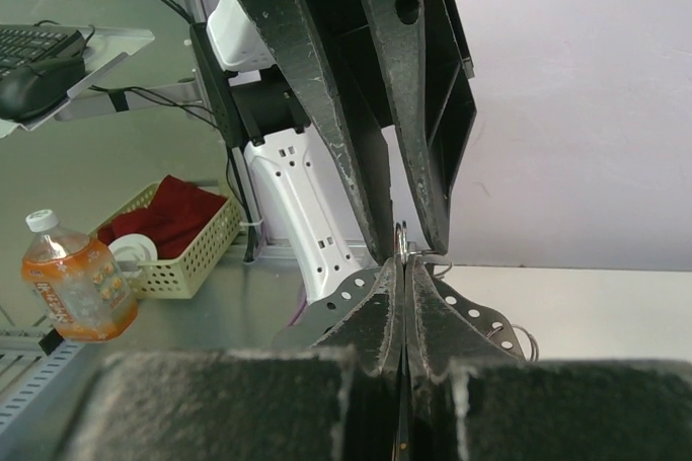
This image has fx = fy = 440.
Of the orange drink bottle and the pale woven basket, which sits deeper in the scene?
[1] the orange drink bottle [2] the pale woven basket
2
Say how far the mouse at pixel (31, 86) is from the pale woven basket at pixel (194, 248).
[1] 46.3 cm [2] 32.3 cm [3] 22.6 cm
2
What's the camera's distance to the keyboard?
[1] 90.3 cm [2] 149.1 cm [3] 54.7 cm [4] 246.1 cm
3
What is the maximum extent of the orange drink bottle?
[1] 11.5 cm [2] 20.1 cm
2
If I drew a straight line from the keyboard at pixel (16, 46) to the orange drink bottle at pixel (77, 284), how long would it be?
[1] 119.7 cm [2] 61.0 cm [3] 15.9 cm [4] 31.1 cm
4
